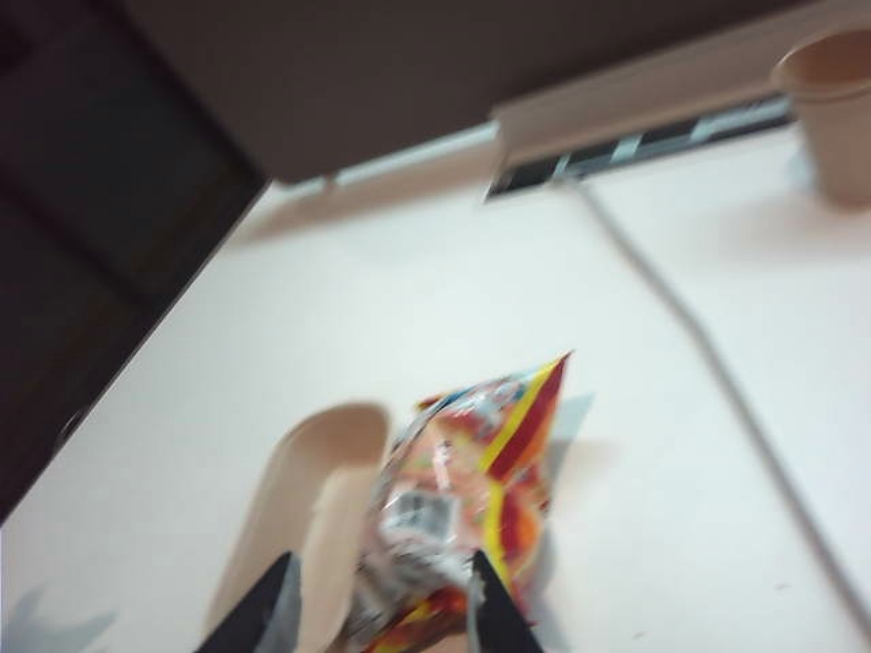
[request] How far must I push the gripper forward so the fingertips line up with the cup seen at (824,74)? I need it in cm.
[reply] ~36.5 cm
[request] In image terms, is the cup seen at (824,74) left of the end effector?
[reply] no
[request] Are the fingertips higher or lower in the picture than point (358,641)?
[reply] higher
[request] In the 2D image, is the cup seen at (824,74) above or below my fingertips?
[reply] above
